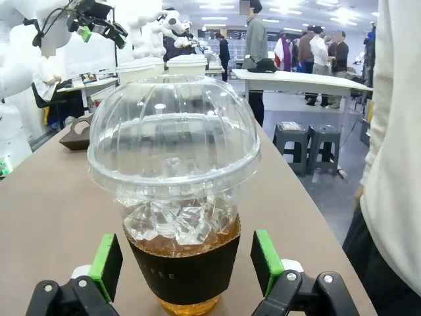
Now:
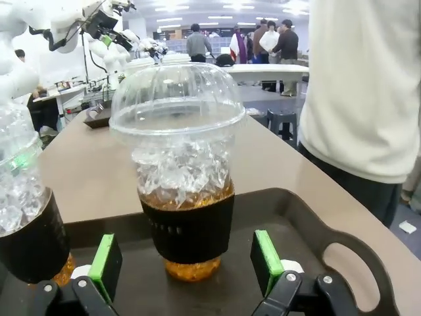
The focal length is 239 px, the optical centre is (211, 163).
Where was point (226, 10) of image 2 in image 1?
[272, 14]
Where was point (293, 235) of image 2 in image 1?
out of view
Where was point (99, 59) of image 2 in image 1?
[131, 53]
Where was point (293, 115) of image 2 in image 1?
[337, 135]
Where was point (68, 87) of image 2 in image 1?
[94, 79]
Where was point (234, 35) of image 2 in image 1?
[279, 39]
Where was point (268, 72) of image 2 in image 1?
[311, 83]
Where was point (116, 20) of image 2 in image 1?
[109, 7]
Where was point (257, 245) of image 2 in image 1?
on the gripper
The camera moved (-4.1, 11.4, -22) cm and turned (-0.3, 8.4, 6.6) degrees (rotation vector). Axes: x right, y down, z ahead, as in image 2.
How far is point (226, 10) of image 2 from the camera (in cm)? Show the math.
Same point in image 1: (272, 14)
Lens distortion: too large to triangulate
Depth ≈ 489.2 cm
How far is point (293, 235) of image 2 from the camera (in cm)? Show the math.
Same point in image 1: out of view, so can't triangulate
Depth ≈ 24.7 cm
